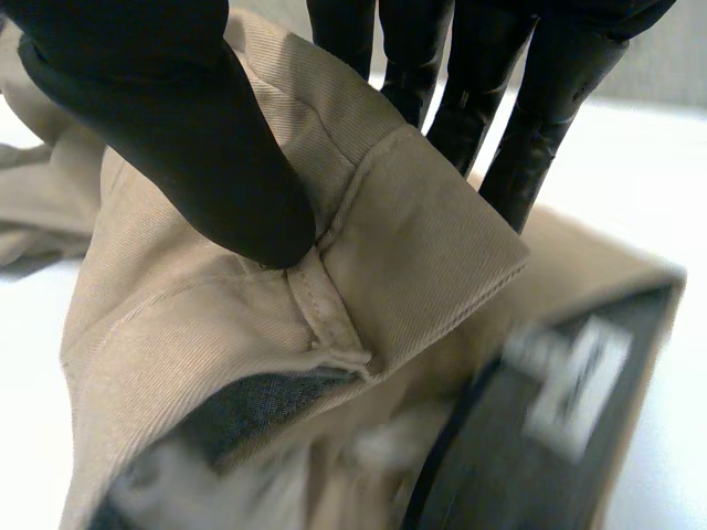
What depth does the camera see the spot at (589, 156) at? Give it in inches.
18.4 in
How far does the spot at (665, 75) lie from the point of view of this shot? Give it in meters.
0.513 m
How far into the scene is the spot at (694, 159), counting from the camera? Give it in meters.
0.447 m
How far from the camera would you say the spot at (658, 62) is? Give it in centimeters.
50.9 cm
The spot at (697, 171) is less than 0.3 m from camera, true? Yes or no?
No
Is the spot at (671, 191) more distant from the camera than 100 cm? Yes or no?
No
